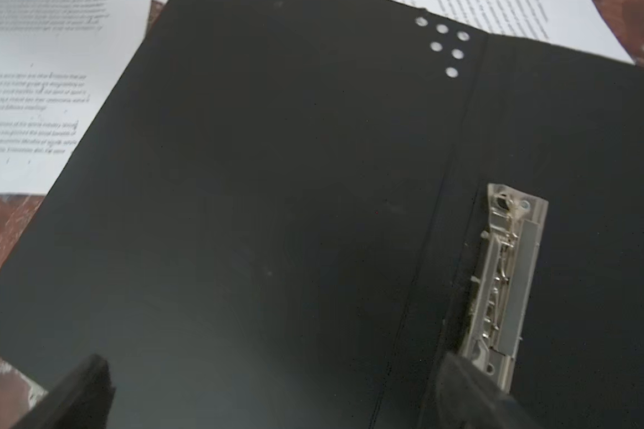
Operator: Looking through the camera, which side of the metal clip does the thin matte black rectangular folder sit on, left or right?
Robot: left
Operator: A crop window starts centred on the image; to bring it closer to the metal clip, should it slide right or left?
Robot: right
